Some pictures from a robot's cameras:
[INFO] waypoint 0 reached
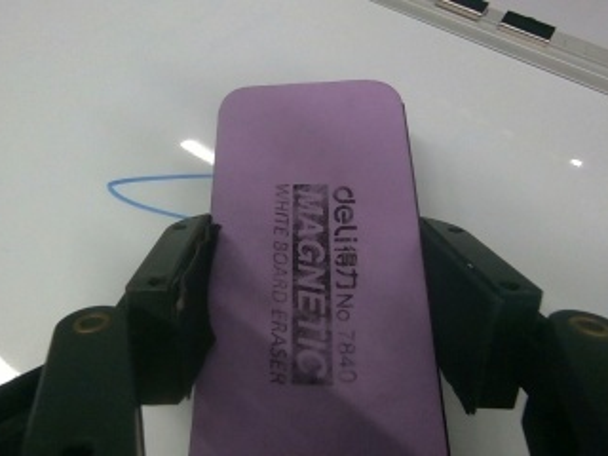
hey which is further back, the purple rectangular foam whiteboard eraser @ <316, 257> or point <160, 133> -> Point <160, 133>
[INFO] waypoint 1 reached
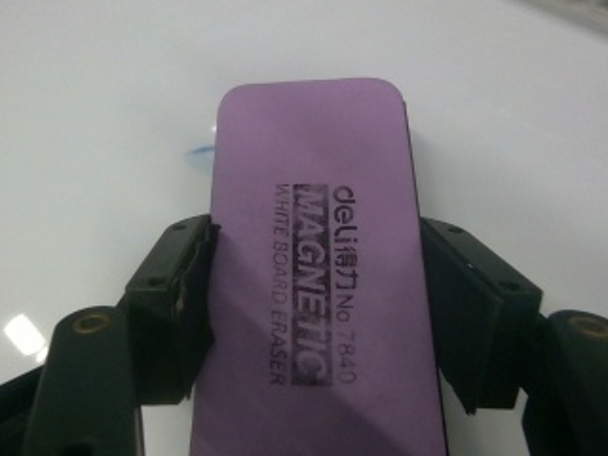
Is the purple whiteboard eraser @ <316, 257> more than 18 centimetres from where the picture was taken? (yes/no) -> No
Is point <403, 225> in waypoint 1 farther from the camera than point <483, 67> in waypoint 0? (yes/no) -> No
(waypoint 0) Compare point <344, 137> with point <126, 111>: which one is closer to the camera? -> Point <344, 137>
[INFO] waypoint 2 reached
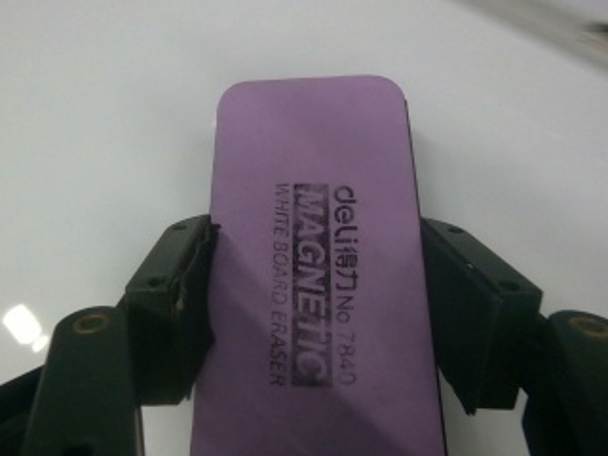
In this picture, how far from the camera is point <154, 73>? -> 15.0 centimetres
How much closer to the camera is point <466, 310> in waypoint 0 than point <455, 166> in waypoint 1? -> 6.1 centimetres
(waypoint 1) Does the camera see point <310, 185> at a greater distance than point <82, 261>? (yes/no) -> No
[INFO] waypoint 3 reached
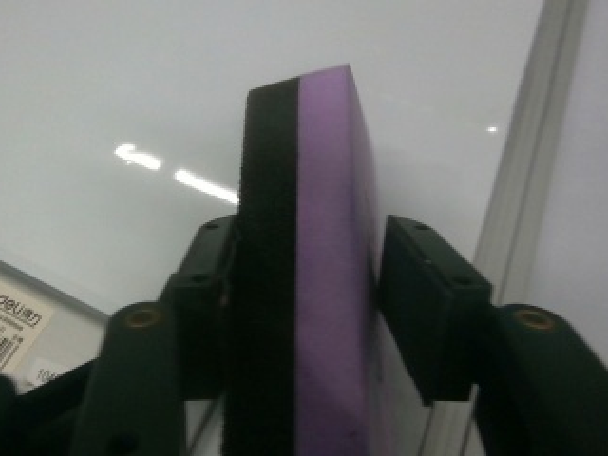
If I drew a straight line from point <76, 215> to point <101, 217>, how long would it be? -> 1.0 centimetres
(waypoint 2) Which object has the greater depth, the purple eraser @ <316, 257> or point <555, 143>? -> Point <555, 143>
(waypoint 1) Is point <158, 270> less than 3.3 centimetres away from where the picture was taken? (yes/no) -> No
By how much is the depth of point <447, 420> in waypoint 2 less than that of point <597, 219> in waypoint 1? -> 2.0 centimetres
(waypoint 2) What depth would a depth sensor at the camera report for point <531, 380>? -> 7.0 centimetres
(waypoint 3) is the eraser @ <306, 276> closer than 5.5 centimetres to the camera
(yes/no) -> No
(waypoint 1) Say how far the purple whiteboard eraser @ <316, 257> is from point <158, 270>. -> 3.2 centimetres
